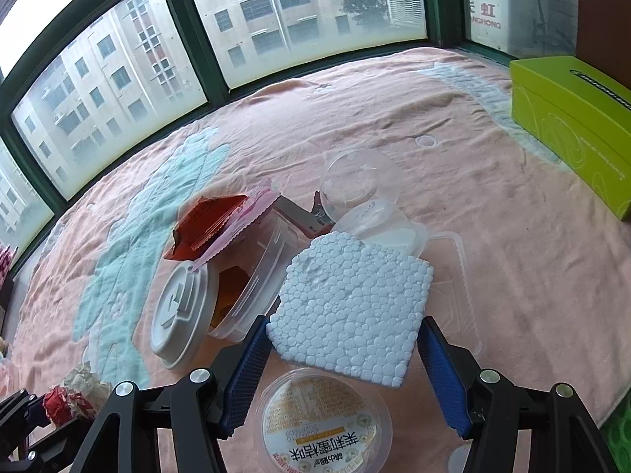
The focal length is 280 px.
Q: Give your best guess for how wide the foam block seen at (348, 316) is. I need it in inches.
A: Maybe 2.4 in.
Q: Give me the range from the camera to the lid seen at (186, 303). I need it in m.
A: 0.154 m, roughly.
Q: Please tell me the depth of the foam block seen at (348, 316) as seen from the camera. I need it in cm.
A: The camera is 10.8 cm from the foam block seen at (348, 316).
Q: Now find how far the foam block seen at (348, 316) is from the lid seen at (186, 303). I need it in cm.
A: Looks like 11.3 cm.
